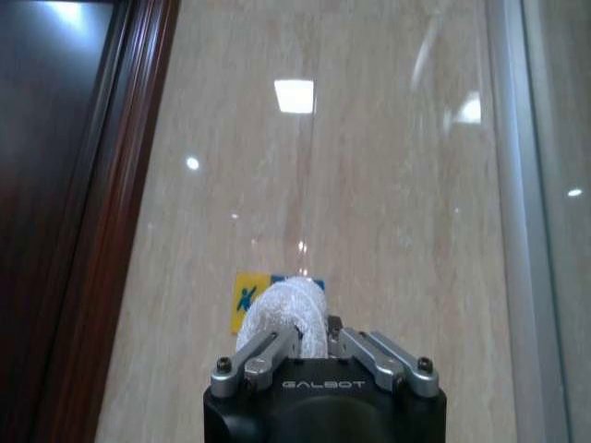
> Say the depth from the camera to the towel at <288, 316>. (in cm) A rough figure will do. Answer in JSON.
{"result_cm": 18}
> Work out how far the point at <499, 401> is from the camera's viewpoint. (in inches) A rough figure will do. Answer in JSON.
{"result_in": 13}
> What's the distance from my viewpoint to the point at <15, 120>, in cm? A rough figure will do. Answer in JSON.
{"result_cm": 59}
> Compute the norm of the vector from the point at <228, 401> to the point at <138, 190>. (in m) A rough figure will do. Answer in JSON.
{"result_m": 0.38}
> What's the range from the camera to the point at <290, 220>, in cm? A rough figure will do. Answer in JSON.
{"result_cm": 40}
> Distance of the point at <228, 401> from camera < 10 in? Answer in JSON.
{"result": true}
